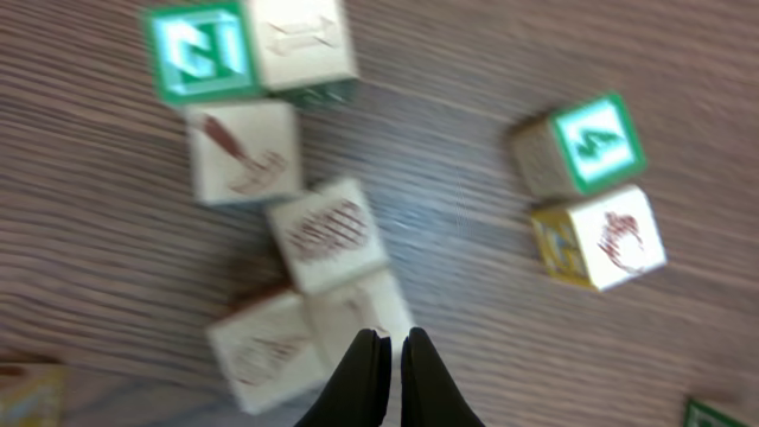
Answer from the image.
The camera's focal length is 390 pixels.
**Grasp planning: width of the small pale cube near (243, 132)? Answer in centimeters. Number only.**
3.2

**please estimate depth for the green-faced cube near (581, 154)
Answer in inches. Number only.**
5.4

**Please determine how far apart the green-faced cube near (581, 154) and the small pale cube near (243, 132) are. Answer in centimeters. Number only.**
11.5

